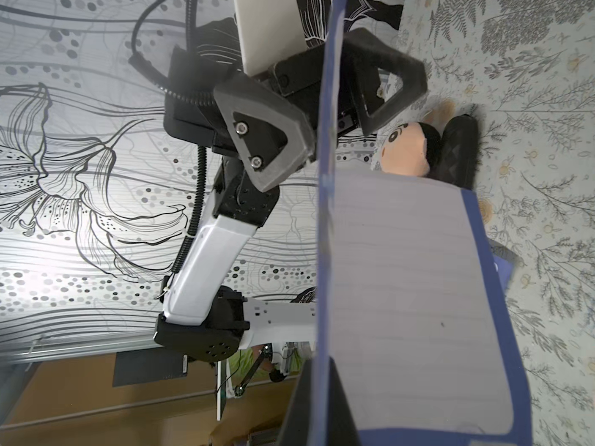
(1) Pixel (x=130, y=9) is how far from the camera? Report lengths in centimetres.
Solution: 54.9 centimetres
(2) Looking at this photo, what's the depth of pixel (x=107, y=80)? Report lengths in centimetres.
Solution: 58.6 centimetres
(3) Which is closest to the camera between pixel (x=4, y=181) and pixel (x=426, y=24)?
Solution: pixel (x=426, y=24)
